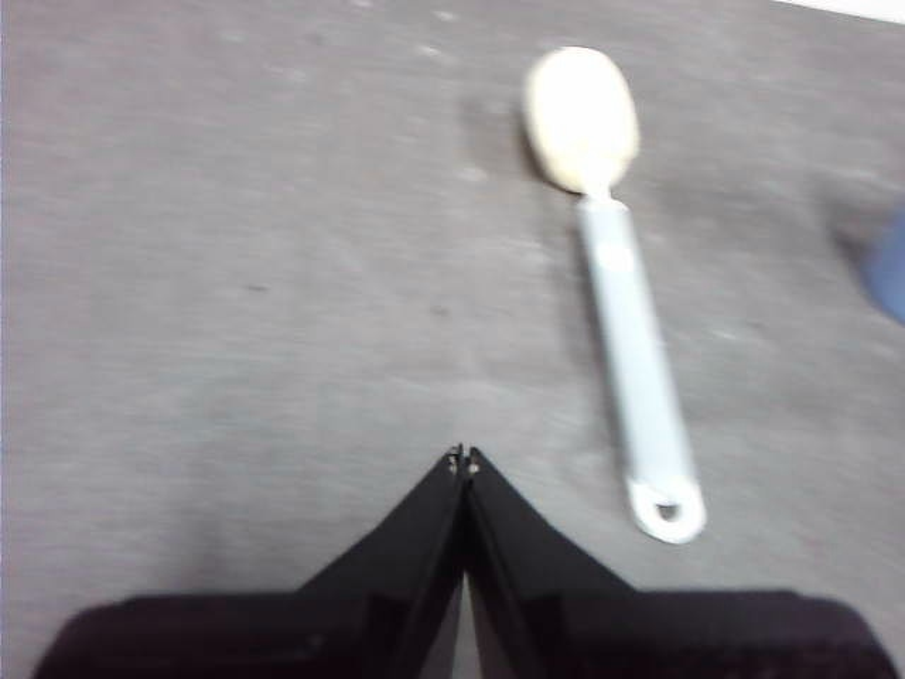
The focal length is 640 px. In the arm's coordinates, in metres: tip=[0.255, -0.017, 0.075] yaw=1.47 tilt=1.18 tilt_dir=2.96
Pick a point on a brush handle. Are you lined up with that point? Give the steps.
Brush handle: pixel (661, 480)
Going straight down, the gripper lands at: (418, 609)
Offset right in the picture ≈ 0.074 m
Offset up in the picture ≈ 0.042 m
Picture right, in the arm's axes = (cos(yaw), sin(yaw)) = (cos(1.47), sin(1.47)) = (0.101, 0.995)
Picture up, in the arm's axes = (-sin(yaw), cos(yaw)) = (-0.995, 0.101)
Move = offset right × picture right + offset up × picture up = 0.074 × (0.101, 0.995) + 0.042 × (-0.995, 0.101) = (-0.034, 0.078) m
New position = tip + move = (0.255, -0.017) + (-0.034, 0.078) = (0.221, 0.061) m
Length of the move = √((-0.034)² + 0.078²) = 0.085 m
Lined up (within 0.02 m)? 0.085 ≥ 0.02, so no
